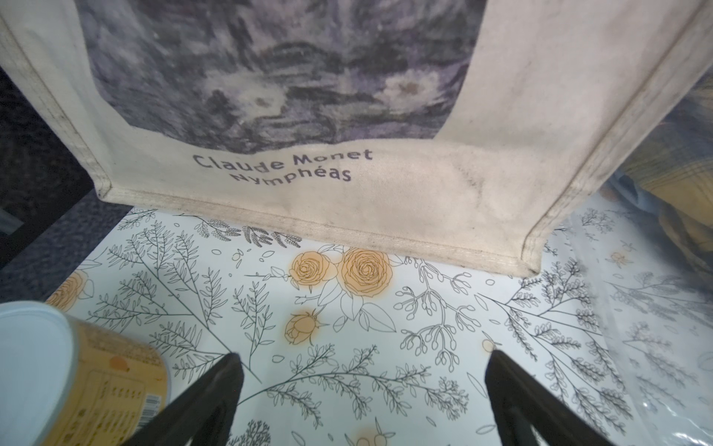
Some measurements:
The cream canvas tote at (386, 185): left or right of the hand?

Hmm, right.

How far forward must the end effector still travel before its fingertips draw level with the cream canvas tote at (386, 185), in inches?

3.2in in the pointing direction.

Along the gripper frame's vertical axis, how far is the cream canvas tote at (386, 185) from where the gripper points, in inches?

You'd move 1.5in up.

